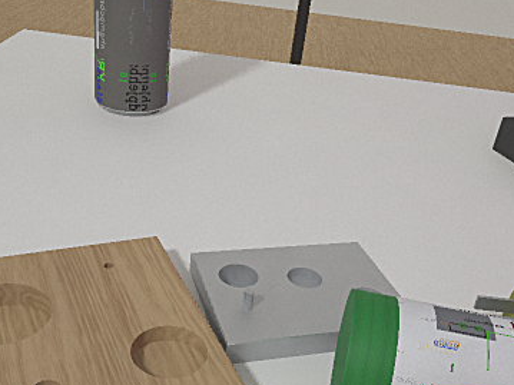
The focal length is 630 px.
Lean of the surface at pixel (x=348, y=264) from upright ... 90 degrees
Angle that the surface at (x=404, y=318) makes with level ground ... 8 degrees
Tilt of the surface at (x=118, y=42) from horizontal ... 90 degrees
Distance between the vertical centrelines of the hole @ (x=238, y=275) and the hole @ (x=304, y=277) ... 3 centimeters
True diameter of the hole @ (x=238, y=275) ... 2 centimeters
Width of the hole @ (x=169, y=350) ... 3 centimeters
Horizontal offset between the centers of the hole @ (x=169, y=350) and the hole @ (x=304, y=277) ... 8 centimeters
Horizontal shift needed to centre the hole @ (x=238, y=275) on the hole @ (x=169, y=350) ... 6 centimeters
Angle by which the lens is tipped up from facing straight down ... 63 degrees
